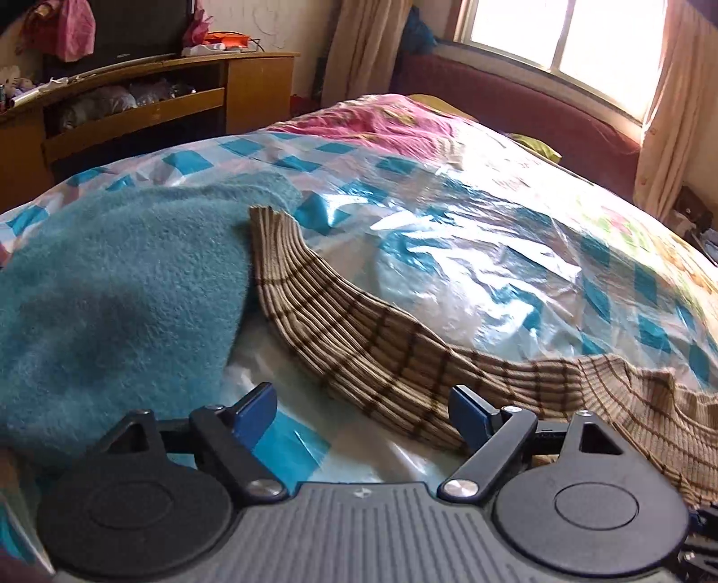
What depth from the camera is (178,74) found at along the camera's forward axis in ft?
2.52

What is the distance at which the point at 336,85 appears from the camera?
1.80 metres

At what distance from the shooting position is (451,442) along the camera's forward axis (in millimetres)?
181

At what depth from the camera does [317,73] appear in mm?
1836

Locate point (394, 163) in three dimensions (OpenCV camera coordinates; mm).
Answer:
(51, -235, 491)

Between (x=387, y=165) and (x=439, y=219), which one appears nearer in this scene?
(x=439, y=219)

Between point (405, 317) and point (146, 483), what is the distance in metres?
0.19

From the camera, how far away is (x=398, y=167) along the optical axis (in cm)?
48.1

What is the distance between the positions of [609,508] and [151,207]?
326 millimetres

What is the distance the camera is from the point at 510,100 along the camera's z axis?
5.124 ft

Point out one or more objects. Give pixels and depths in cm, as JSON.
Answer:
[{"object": "teal fleece blanket", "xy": [112, 292], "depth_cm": 16.1}]

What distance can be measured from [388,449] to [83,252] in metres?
0.25

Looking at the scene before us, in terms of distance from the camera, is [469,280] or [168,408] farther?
[469,280]

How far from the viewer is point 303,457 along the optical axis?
0.563ft

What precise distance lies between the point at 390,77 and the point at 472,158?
1636 millimetres

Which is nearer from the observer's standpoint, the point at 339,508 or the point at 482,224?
the point at 339,508

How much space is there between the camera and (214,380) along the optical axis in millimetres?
182

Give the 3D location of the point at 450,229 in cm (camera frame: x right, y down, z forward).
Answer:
(10.4, -9.6, 37.6)
